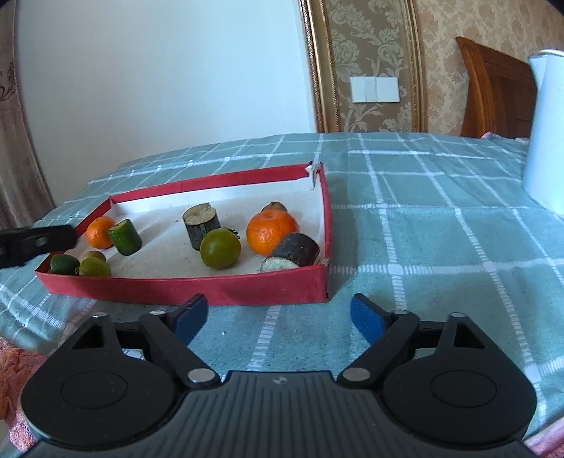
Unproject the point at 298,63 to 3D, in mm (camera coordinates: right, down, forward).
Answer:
(64, -579, 756)

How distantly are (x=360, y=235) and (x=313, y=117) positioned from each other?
67.1 centimetres

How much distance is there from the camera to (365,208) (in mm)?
279

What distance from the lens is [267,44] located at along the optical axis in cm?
71.2

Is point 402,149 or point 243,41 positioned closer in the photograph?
point 402,149

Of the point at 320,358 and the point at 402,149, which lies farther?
the point at 402,149

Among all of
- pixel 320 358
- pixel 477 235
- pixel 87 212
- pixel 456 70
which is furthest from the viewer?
pixel 456 70

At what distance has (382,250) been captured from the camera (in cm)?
21.4

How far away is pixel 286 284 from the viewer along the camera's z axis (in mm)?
166

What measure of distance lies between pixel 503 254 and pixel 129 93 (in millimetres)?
1096

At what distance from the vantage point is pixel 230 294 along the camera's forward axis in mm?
173

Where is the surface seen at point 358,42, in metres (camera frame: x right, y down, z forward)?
(0.252, -0.615, 0.649)

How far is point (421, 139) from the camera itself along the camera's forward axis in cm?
49.1

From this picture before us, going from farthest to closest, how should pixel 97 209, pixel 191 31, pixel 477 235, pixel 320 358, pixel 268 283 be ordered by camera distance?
pixel 191 31, pixel 97 209, pixel 477 235, pixel 268 283, pixel 320 358

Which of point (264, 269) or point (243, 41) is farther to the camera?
point (243, 41)

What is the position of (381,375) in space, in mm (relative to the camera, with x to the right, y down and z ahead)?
(26, 36, 56)

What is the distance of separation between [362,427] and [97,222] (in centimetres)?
33.8

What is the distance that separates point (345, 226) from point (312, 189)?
0.085m

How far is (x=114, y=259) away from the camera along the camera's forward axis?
0.258 meters

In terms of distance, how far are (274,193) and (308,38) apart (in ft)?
2.072

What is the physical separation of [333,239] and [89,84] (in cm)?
108.8

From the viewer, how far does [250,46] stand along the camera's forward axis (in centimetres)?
71.1

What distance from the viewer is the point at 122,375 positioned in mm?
50
